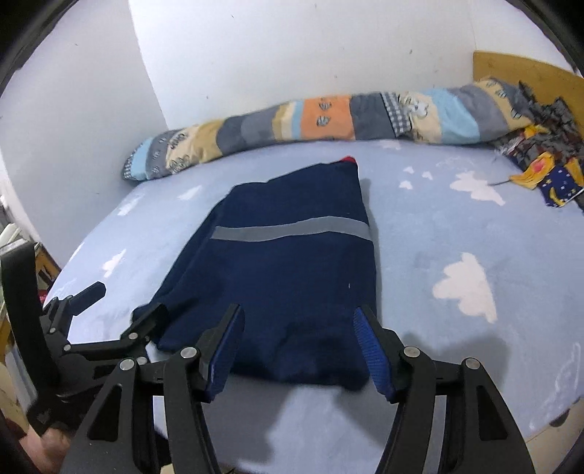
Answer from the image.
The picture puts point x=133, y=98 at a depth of 30.6 inches.
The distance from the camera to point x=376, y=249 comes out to 11.0 inches.
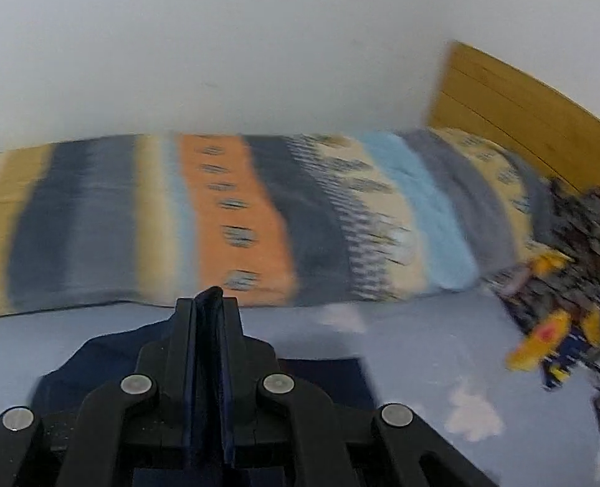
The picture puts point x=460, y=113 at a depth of 46.1 inches.
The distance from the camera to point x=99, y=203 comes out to 23.3 inches.
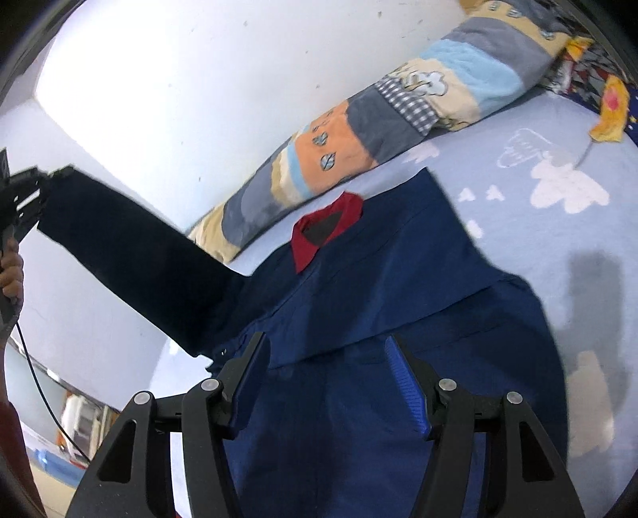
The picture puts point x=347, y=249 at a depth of 14.8 inches.
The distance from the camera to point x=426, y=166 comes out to 14.0 inches.
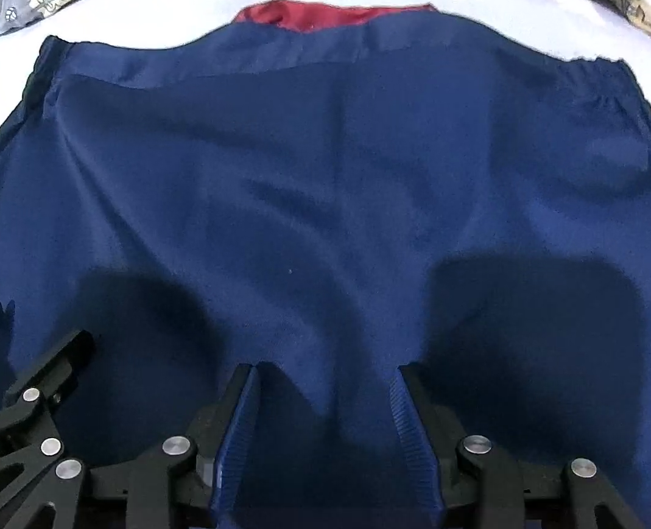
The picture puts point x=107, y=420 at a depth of 4.8 inches.
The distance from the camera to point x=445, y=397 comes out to 4.7 inches.
